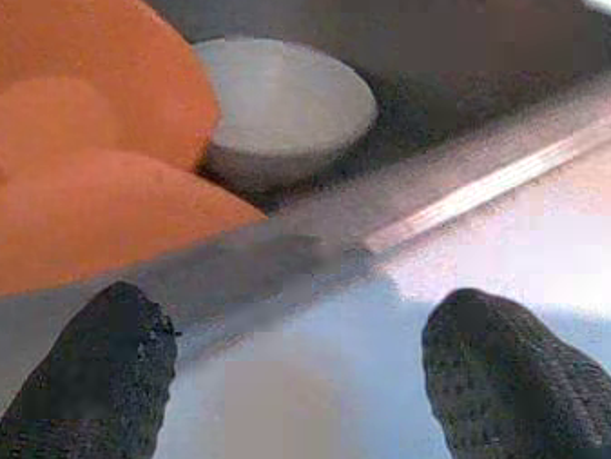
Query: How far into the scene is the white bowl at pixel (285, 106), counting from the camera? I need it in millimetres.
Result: about 525 millimetres
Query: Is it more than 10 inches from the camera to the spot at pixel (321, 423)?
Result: nope
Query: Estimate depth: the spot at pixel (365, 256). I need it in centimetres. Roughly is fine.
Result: about 18 centimetres
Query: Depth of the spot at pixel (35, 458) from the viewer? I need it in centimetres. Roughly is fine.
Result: about 6 centimetres
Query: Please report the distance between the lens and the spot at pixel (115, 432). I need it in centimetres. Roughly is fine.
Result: about 7 centimetres
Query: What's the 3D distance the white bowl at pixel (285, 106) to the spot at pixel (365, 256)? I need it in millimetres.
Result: about 359 millimetres
